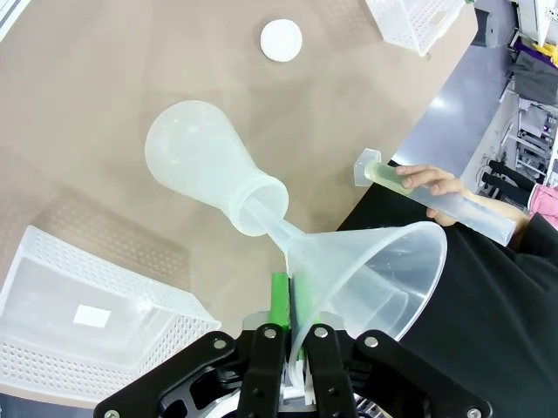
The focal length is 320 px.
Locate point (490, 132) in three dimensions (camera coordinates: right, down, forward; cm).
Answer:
(262.6, -102.7, 327.5)

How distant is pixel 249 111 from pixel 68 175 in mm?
224

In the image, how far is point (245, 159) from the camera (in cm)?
25.2

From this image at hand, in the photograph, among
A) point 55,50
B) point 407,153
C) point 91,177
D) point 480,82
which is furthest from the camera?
point 480,82

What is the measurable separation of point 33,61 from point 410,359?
0.35 meters

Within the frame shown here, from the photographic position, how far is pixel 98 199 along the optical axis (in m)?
0.31

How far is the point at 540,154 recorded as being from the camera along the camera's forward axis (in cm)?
374.0

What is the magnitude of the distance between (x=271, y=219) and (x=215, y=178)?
2.56 inches

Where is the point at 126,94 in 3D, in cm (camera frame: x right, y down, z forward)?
(-15.7, -12.2, 27.9)

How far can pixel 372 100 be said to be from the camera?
19.15 inches

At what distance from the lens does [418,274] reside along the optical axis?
151 millimetres

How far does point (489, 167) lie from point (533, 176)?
131.3 cm

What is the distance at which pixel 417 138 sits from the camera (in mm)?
2230

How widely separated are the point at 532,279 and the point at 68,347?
787 millimetres

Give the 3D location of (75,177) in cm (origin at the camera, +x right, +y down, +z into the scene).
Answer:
(-21.8, -3.9, 28.4)

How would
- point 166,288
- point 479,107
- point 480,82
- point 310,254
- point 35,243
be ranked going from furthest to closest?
point 479,107, point 480,82, point 166,288, point 35,243, point 310,254

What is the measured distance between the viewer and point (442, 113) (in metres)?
2.31

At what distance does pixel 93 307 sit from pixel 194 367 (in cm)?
36.8

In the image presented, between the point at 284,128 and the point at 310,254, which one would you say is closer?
the point at 310,254

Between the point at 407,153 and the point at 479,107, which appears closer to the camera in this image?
the point at 407,153

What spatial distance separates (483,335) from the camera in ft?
1.42

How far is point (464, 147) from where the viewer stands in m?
2.91

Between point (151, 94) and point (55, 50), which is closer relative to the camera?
point (55, 50)
